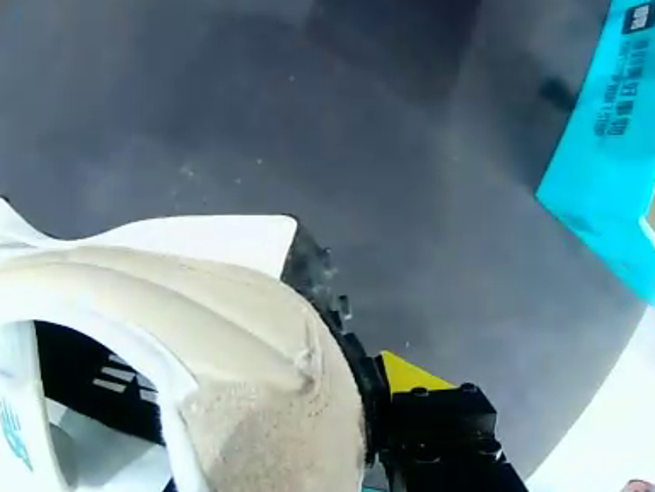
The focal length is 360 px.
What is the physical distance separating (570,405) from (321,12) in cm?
60.0

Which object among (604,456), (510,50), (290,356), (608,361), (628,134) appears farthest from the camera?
(604,456)

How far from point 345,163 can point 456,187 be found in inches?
4.19

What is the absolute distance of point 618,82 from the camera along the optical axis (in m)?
0.246

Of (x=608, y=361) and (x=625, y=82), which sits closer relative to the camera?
(x=625, y=82)

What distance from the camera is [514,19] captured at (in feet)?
0.922

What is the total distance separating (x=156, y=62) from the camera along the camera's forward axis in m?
0.260

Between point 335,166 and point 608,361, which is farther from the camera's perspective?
point 608,361

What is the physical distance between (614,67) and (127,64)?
19.32 inches

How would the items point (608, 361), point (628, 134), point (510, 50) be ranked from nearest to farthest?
1. point (628, 134)
2. point (510, 50)
3. point (608, 361)

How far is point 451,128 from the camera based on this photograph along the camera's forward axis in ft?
0.989

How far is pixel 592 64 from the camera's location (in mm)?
293

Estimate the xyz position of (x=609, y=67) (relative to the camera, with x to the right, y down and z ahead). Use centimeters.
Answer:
(30.5, -18.9, 26.3)

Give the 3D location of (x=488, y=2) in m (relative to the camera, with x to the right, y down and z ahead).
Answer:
(0.161, -0.244, 0.275)

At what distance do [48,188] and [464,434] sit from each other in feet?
1.245

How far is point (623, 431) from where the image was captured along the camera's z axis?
0.474 meters

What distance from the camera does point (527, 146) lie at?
1.026 feet

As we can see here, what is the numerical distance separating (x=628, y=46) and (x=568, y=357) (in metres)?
0.394

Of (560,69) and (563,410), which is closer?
(560,69)

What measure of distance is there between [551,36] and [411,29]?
0.569 feet

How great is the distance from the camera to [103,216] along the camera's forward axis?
28.6 centimetres

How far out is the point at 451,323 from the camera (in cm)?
34.7

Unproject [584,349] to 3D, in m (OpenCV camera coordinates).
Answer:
(0.348, 0.149, 0.387)
